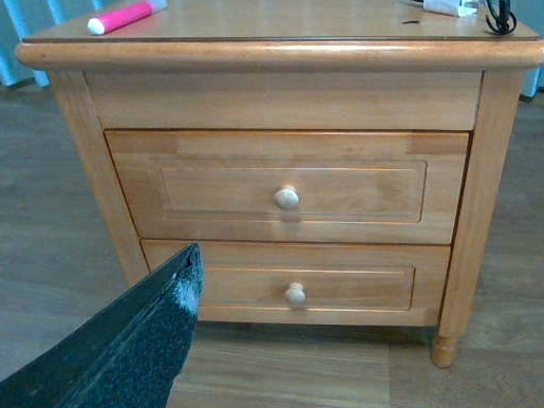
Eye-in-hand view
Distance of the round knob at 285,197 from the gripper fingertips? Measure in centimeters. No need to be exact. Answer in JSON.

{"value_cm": 34}

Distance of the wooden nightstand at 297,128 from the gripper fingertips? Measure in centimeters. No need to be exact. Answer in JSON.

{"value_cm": 32}

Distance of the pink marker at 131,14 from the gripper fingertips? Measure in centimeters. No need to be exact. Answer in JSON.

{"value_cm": 43}

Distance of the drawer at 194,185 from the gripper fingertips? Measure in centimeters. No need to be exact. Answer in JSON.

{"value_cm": 39}

